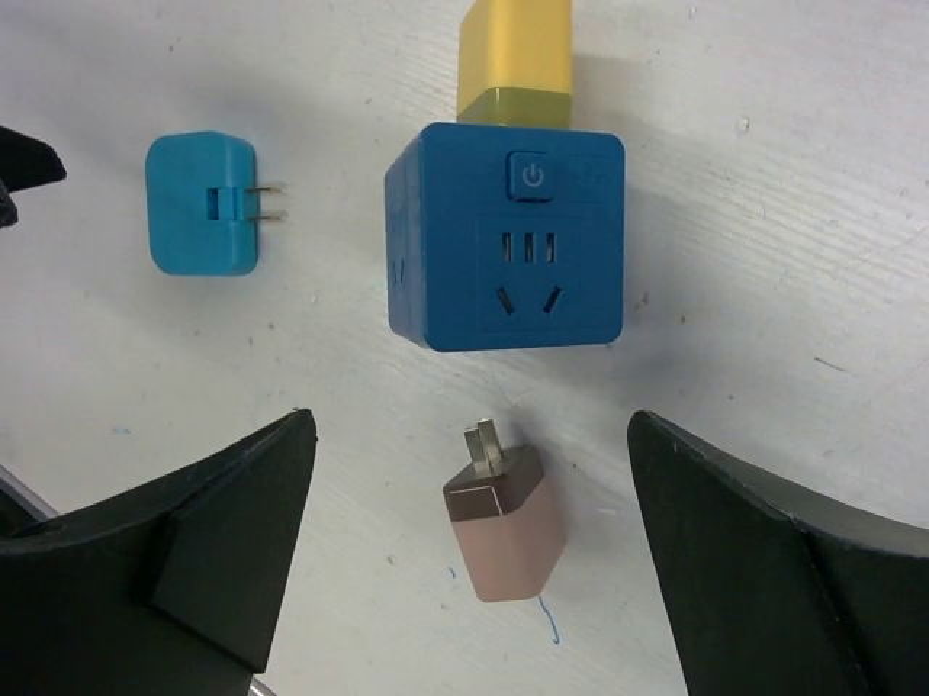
> In a top-bottom mirrored copy of this photo, which side shows the teal adapter, right or left?
left
> If a reach ended at the teal adapter instead of the blue cube socket, which way must the arm go to fix it, left or right?
right
> If a robot cleared objects in order of distance from the camera, farthest first, would the teal adapter be cleared before the yellow plug at column 514, row 58?
yes
> If both were the same real size, which would look bigger in the photo: the yellow plug at column 514, row 58 or the teal adapter?
the yellow plug
